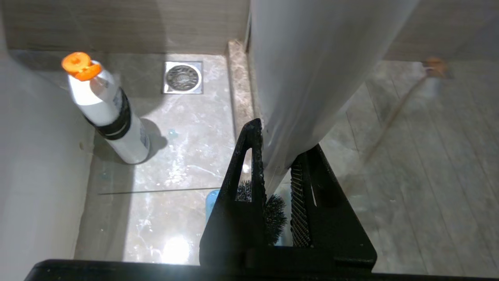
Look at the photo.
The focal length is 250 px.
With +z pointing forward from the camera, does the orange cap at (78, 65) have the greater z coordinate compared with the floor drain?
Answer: no
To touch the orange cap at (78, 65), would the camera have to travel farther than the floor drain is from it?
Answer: no
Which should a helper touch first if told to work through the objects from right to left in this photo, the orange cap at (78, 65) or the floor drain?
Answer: the floor drain
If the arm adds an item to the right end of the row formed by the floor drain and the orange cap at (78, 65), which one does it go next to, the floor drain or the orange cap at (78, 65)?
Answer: the floor drain
